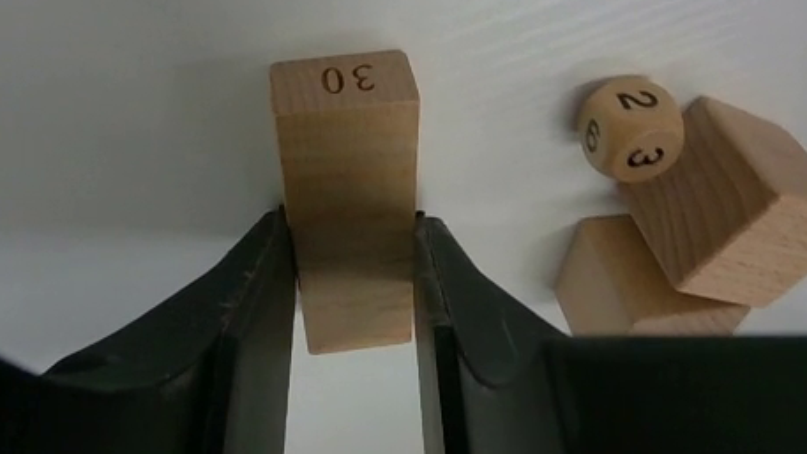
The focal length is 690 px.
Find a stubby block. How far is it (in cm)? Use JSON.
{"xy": [746, 214], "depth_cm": 13.1}
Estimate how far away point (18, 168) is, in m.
0.127
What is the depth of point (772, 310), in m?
0.217
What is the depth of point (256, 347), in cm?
9.4
